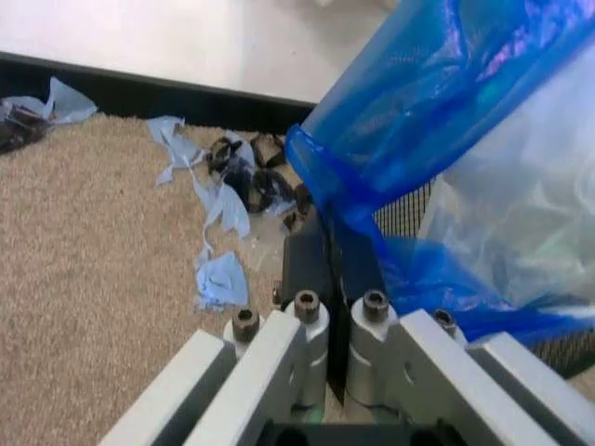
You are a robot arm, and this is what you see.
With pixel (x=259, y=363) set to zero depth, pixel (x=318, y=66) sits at thirty-nine centimetres.
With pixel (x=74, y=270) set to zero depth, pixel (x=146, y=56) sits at ten centimetres.
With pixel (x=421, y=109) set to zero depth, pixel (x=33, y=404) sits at thirteen centimetres.
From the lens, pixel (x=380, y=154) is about eleven centimetres away.
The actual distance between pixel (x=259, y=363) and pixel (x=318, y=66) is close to forty-four centimetres.
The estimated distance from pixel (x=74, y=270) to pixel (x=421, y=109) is thirty-three centimetres.
